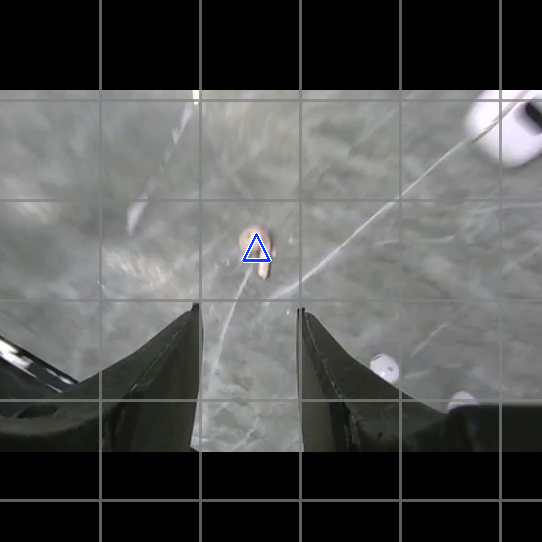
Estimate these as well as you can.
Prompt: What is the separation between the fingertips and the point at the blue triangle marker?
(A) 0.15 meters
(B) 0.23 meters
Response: (A) 0.15 meters

